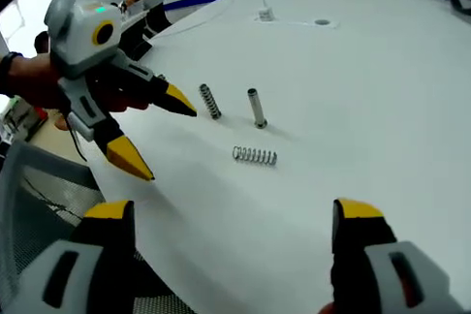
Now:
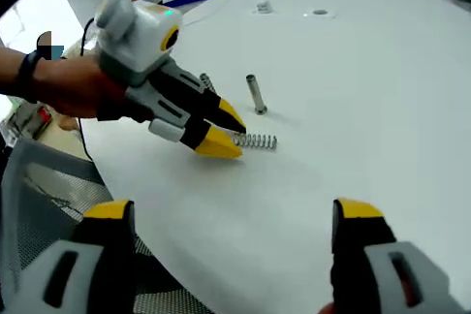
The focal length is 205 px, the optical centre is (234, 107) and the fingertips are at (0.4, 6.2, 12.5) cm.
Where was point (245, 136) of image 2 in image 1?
[245, 149]
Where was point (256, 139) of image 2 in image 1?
[256, 153]
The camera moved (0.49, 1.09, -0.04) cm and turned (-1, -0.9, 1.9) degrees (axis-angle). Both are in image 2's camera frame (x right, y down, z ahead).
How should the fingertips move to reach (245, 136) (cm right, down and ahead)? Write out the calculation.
In image 1: (245, 149)
Lens distortion: small
Without the rotation = (245, 149) rotated by (1, 0.9, -1.9) degrees = (250, 145)
Parallax in y = 145 - 136 = 9 px, too small to triangulate
Depth ≈ 24.7 cm
Right of the camera = (x - centre x) · depth / focal length = (245 - 234) · 24.7 / 205 = 1.3 cm
Down from the camera = (y - centre y) · depth / focal length = (136 - 107) · 24.7 / 205 = 3.5 cm
From the fingertips = (right, down, depth) - fingertips = (1.3, 3.5, 24.7) - (0.4, 6.2, 12.5) = (0.9, -2.7, 12.2) cm
If I closed now, would that point be between the fingertips? no
